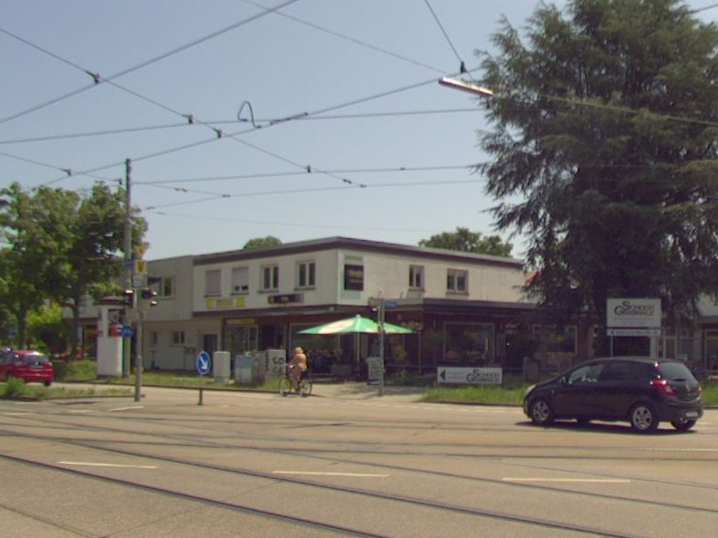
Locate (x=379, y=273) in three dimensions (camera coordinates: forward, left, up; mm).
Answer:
(46988, -1163, -253)

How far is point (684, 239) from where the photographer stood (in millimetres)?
37948

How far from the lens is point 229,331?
57177 mm

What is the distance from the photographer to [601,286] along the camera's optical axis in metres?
40.2

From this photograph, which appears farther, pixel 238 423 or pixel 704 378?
pixel 238 423

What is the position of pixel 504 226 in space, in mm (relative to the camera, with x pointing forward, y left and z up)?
(42871, -6994, 2024)

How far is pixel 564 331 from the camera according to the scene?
4219 cm

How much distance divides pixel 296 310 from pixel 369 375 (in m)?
10.6

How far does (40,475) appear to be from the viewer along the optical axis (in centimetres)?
1111

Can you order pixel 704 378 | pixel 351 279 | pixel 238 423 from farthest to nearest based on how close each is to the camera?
pixel 351 279
pixel 238 423
pixel 704 378

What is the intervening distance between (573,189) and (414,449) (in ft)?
94.0

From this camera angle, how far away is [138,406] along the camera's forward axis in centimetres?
2561

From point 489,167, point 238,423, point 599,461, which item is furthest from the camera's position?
point 489,167

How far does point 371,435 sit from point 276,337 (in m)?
38.1

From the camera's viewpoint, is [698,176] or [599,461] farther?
[698,176]

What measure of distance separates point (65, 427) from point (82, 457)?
641 cm

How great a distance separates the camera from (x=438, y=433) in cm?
1671

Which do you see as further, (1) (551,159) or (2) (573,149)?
(1) (551,159)

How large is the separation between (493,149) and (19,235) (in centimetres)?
2961

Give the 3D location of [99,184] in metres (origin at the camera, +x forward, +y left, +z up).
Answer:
(53.95, 14.23, 4.52)

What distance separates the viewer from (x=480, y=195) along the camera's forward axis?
42.9 m

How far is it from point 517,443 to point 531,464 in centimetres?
290

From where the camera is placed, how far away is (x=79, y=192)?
53064mm
